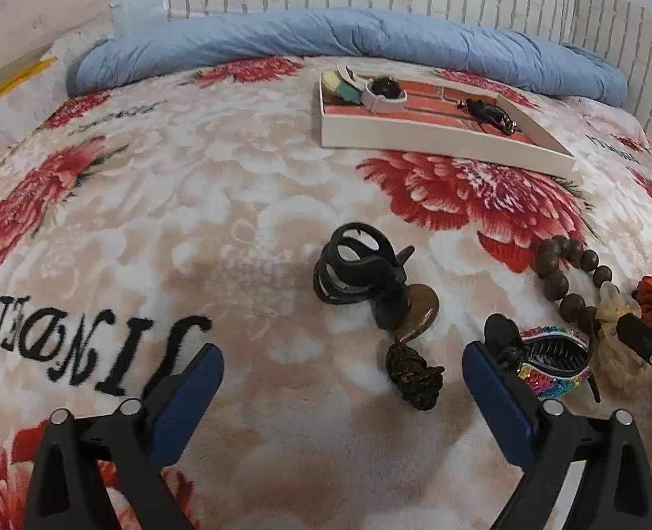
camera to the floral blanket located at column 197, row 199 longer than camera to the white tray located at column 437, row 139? No.
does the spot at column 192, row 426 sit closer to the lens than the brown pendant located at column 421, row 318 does Yes.
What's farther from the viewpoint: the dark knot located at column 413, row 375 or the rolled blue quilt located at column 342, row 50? The rolled blue quilt.
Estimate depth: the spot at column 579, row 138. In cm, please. 40.6 cm.
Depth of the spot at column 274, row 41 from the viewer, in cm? 59.5 cm.
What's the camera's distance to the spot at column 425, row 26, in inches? 24.0 in.
